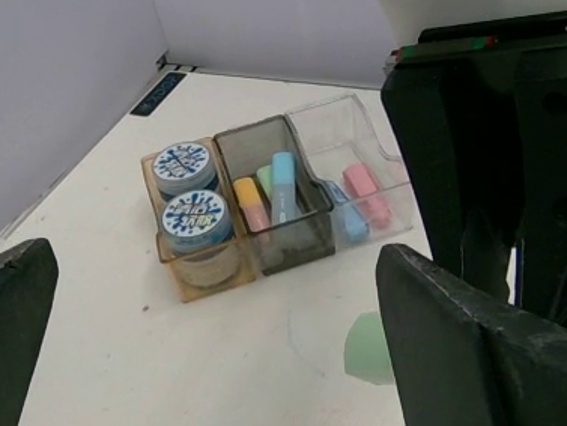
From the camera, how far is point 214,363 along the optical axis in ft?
1.663

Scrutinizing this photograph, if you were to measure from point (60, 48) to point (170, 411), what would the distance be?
1.582 feet

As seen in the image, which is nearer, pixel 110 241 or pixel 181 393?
pixel 181 393

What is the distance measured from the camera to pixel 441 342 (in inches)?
4.22

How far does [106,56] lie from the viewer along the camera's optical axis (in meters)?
0.802

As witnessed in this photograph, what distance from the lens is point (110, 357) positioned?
0.524m

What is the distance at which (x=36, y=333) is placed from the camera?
136mm

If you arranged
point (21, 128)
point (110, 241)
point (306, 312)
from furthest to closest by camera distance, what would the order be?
1. point (21, 128)
2. point (110, 241)
3. point (306, 312)

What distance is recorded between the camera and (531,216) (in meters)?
0.181

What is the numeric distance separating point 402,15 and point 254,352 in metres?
0.370

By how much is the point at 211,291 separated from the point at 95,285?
0.126 metres

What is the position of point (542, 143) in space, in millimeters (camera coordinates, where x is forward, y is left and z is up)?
(171, -72, 20)

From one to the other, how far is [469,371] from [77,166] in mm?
710

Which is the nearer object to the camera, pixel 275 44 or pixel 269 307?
pixel 269 307

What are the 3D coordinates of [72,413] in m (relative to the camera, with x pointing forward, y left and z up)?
(0.488, 0.177, -0.168)

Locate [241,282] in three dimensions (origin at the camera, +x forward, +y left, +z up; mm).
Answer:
(562, 41, -65)

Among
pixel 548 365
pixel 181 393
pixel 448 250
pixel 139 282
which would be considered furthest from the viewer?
pixel 139 282

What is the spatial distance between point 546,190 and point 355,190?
1.430ft

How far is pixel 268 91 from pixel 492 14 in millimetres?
632

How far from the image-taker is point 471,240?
200 mm

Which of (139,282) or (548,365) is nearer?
(548,365)

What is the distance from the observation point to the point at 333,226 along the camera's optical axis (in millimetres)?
545

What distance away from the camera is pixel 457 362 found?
100 millimetres
